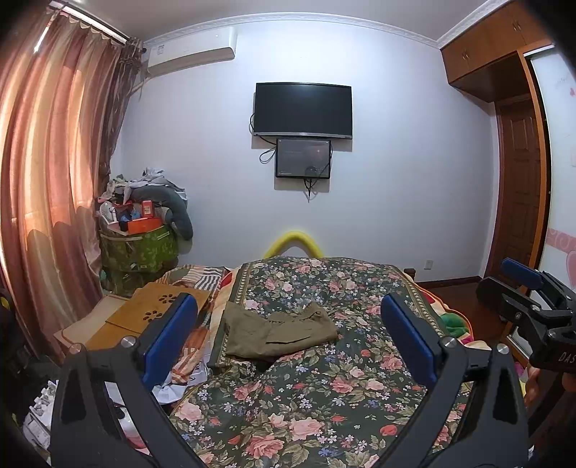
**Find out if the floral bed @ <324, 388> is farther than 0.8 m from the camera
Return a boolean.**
false

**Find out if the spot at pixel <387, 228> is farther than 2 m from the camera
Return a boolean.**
false

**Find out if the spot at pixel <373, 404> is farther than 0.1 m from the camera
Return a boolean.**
true

